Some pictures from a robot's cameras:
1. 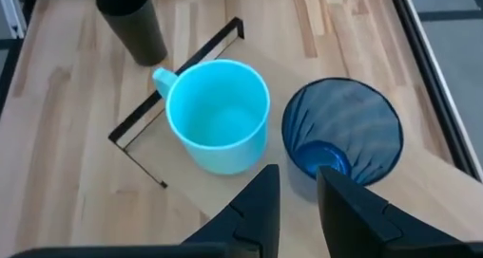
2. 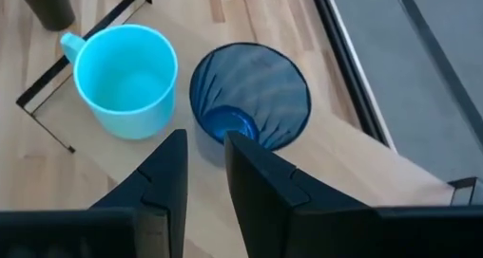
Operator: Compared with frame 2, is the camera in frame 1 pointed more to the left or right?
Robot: Left
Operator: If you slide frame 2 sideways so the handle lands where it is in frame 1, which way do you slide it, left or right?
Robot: Right
